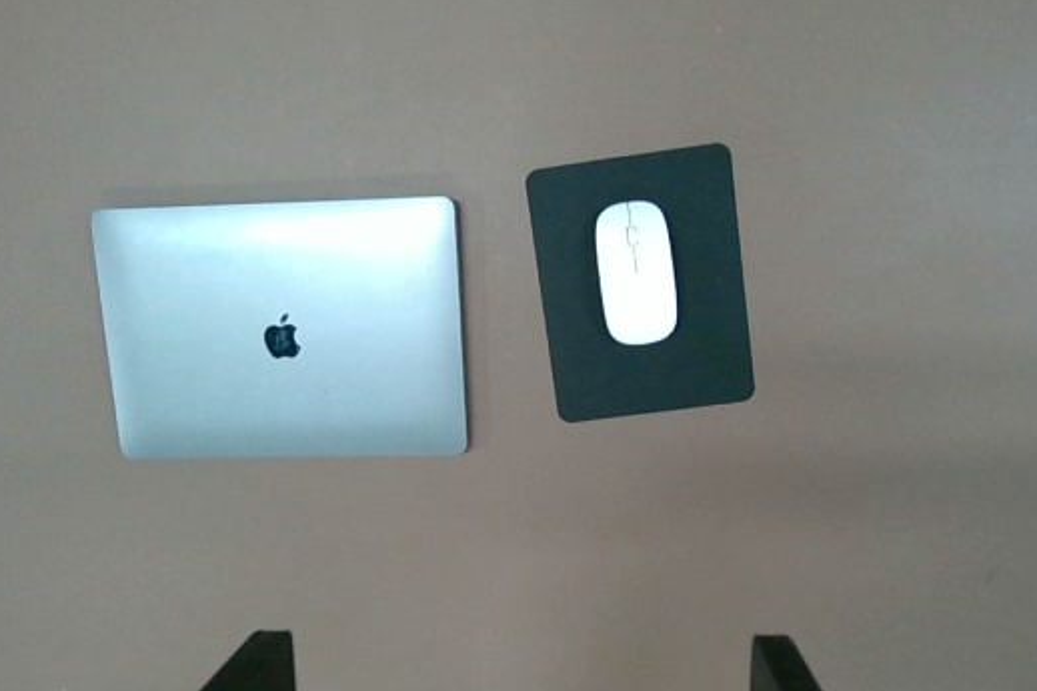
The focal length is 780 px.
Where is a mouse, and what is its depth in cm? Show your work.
Location: (633, 241)
Opposite edges: (628, 201), (644, 342)
Apparent span = sqrt((644 - 628)**2 + (342 - 201)**2) = 142 px
True span ~ 11.2 cm
Distance = focal length * true span / apparent span = 780 * 11.2 / 142 = 61.5 cm
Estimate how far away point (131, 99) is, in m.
0.625
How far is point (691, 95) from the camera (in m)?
0.606
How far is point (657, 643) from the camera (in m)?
0.682
